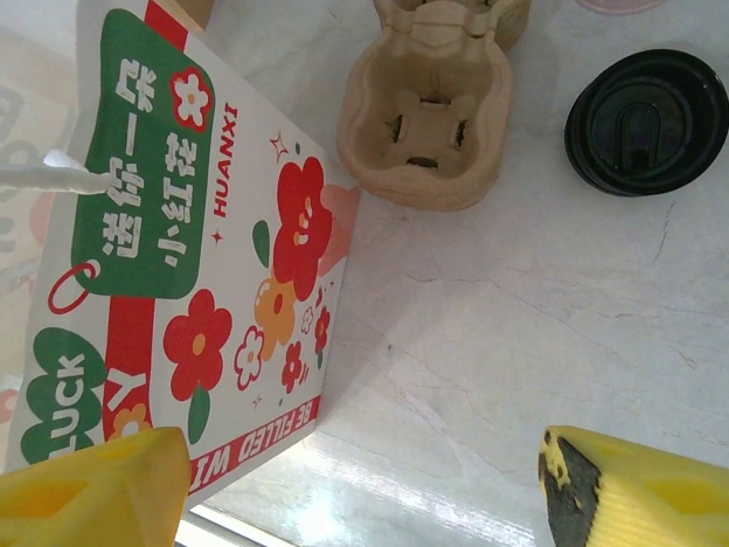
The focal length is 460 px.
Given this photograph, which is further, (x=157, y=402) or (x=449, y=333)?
(x=449, y=333)

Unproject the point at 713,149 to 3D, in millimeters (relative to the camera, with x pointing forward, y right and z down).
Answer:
(293, 221, -79)

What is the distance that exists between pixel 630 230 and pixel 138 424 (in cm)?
33.3

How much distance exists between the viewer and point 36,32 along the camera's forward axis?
0.21 meters

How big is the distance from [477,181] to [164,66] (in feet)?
0.61

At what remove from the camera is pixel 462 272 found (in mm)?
360

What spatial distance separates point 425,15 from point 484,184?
0.378 feet

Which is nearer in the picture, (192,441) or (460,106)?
(192,441)

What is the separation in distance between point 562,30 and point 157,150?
33.3cm

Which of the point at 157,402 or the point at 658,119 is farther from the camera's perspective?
the point at 658,119

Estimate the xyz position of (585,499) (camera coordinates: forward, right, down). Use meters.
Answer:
(0.076, 0.037, 0.037)

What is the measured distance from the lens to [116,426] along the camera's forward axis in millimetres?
155

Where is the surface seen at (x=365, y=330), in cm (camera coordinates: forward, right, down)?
(37.4, 0.0, 4.6)

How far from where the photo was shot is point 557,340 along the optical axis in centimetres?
33.7

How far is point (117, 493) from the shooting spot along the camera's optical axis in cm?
6.7

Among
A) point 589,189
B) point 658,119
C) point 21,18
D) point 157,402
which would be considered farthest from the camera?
point 589,189

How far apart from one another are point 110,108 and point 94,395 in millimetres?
94

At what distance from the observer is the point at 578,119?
31.2 centimetres

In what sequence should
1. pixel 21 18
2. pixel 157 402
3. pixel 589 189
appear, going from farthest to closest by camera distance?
1. pixel 589 189
2. pixel 21 18
3. pixel 157 402

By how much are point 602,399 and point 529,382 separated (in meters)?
0.05

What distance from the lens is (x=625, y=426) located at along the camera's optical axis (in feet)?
1.05

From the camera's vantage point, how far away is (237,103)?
210 mm

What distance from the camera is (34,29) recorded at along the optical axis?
0.675ft
